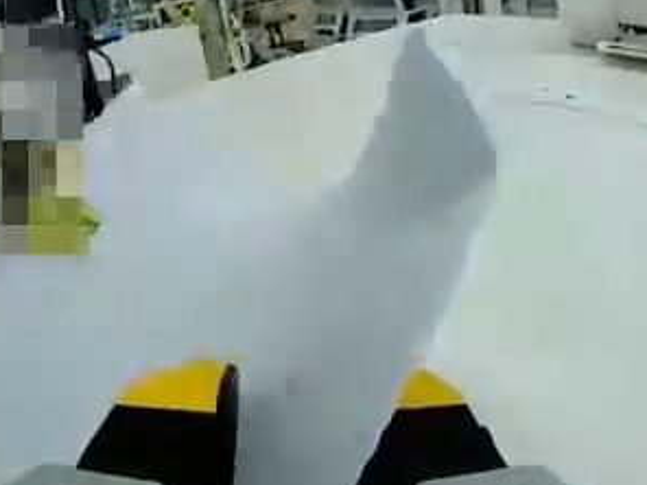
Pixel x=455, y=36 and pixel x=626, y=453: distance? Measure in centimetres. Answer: 79.0
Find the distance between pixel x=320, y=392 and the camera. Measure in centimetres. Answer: 15.7
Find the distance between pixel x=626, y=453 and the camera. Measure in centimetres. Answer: 11.6
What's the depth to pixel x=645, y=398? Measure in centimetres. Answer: 13.0
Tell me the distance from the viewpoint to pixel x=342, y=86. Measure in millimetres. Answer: 534
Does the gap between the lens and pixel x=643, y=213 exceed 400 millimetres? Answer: no
